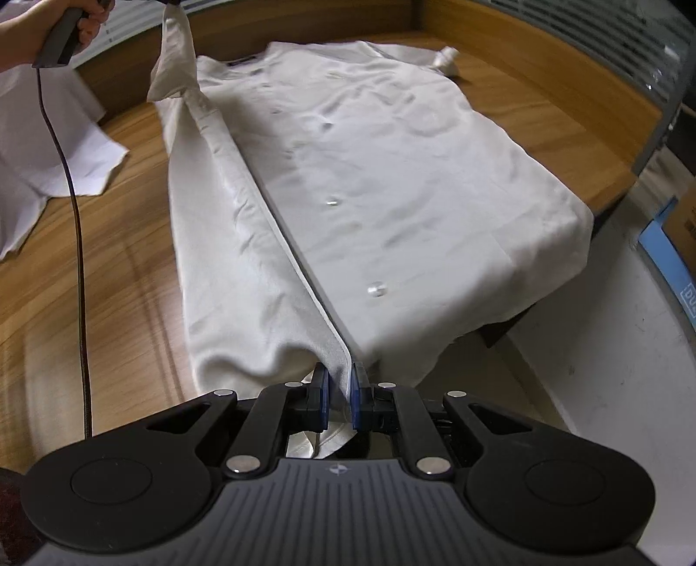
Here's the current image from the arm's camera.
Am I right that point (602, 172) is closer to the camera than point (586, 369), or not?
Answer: Yep.
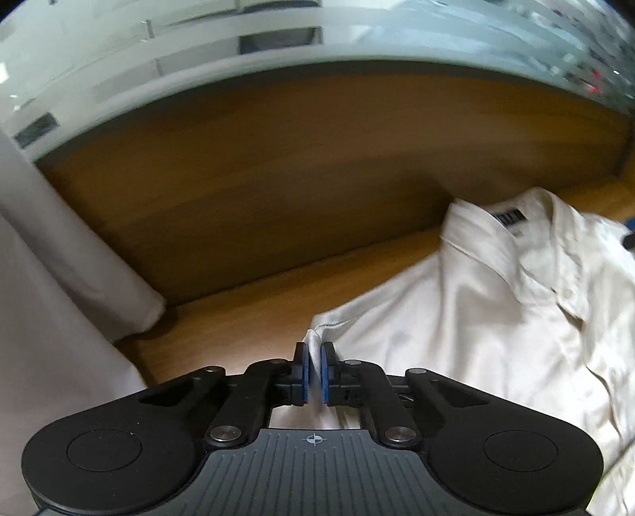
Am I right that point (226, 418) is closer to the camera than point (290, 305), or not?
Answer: Yep.
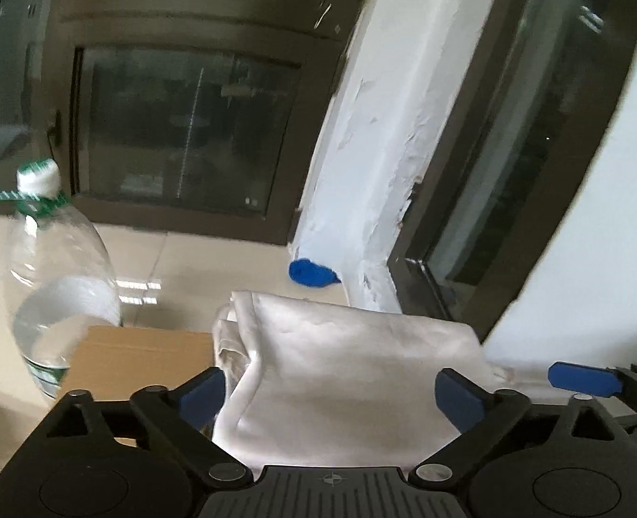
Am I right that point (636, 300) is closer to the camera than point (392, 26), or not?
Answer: Yep.
